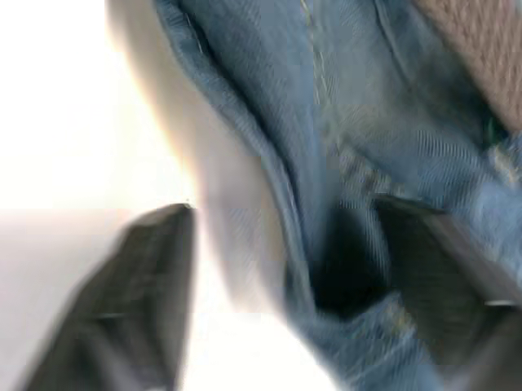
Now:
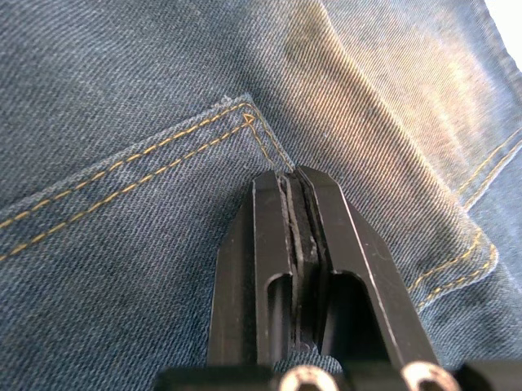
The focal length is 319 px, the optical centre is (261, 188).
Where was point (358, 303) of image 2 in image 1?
on the gripper
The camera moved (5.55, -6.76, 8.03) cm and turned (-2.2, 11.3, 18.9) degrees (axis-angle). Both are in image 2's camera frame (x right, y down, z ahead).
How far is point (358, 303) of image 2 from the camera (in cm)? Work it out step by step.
Match in image 1: it moves with the camera, so can't triangulate
Depth by eye ≈ 5.9 cm
